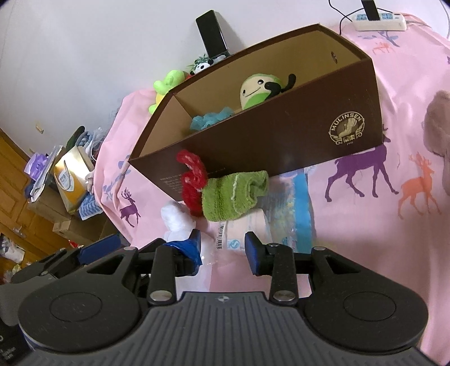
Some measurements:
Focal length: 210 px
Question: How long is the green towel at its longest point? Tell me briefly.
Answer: Roughly 6.9 centimeters at its longest.

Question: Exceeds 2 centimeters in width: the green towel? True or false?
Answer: true

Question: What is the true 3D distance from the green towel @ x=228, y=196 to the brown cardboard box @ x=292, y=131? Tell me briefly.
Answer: Roughly 8.8 centimeters.

